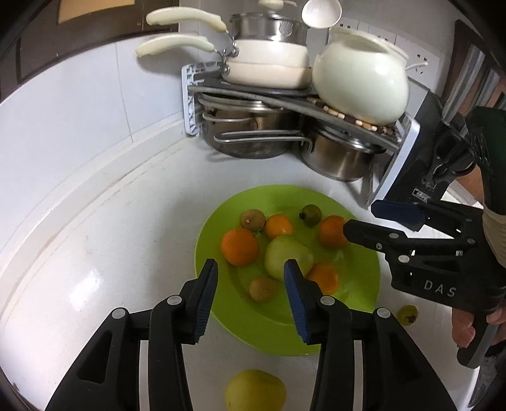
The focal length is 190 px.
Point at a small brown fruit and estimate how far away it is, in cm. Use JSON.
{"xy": [262, 289], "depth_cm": 17.7}
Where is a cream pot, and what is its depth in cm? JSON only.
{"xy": [360, 82], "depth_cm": 16.9}
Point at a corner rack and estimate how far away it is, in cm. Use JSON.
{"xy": [284, 95], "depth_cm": 26.4}
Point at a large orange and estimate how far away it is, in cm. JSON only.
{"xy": [332, 231], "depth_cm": 20.6}
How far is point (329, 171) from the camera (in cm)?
32.7
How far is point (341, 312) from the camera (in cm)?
6.6
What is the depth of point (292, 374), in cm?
13.6
